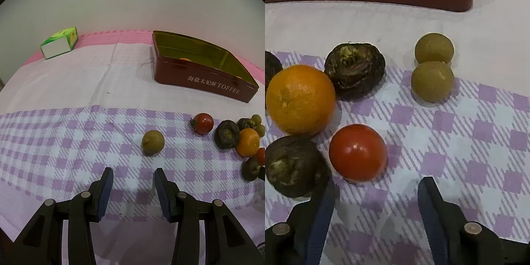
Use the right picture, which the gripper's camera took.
I need the width of the red tomato seen at 357,152. (Unit: metres) -> 0.029
Work out how far the dark wrinkled fruit seen at 293,166 is from the camera's viewpoint. (Unit: metres) -> 0.118
